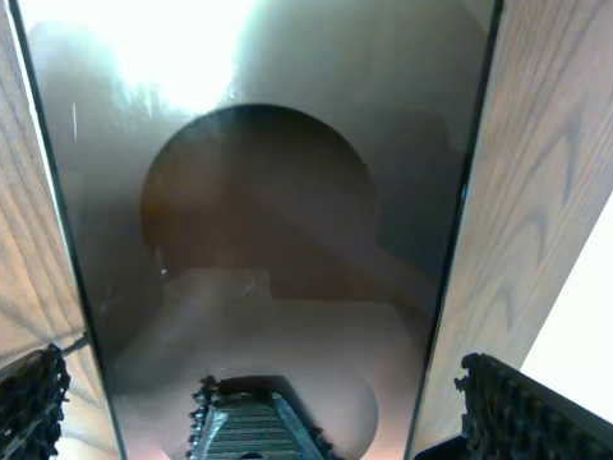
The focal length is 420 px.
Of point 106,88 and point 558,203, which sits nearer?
point 106,88

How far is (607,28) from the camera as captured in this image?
312 mm

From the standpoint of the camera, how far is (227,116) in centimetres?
23.4

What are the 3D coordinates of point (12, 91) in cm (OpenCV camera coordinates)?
(-14.1, -6.6, 18.7)

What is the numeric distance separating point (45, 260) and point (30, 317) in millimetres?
51

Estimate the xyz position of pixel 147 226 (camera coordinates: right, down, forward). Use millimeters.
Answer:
(-99, -2, 252)

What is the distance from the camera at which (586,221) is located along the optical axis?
1.540 ft

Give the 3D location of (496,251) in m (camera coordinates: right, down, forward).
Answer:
(0.190, 0.021, 0.433)

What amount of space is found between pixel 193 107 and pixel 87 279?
0.441 ft

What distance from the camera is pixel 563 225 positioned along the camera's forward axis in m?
0.46

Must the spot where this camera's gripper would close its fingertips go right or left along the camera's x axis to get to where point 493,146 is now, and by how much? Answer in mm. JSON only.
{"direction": "right", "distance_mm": 155}

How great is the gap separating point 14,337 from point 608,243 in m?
0.57

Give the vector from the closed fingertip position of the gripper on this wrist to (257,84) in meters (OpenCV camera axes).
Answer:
(-0.020, -0.115, 0.135)

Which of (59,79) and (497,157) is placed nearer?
(59,79)

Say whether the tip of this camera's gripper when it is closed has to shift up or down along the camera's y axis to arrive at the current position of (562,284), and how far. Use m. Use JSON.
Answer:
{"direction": "down", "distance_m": 0.034}

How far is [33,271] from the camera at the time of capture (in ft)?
0.81

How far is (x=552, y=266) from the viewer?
502mm

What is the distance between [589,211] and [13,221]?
52.3 centimetres

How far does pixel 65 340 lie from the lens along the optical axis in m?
0.29

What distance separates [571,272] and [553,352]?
0.13 metres

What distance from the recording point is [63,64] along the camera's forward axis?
7.40 inches

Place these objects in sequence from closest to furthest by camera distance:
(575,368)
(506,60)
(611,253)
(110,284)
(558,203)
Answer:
(110,284) → (506,60) → (558,203) → (611,253) → (575,368)

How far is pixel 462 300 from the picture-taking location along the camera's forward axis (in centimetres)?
46.9

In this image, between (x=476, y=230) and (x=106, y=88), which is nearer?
(x=106, y=88)

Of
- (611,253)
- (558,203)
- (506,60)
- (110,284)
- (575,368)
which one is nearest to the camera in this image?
(110,284)

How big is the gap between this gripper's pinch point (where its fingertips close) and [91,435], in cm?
36.0

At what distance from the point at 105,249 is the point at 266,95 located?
139mm
